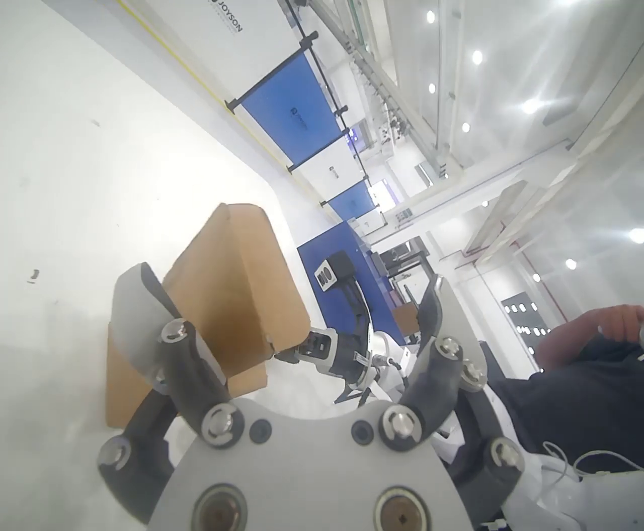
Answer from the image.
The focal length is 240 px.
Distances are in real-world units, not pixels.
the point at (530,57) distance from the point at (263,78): 4.286 m
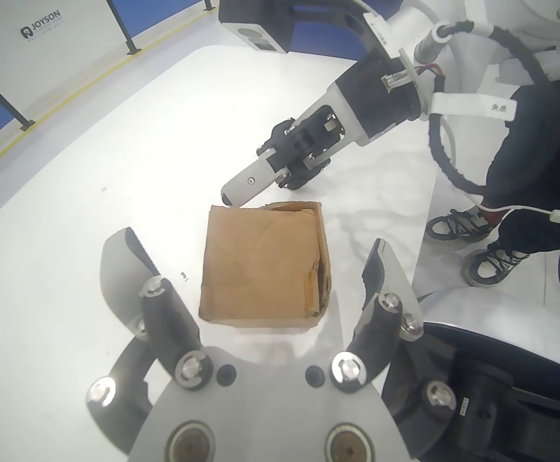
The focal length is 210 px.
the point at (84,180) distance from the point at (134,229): 0.162 m
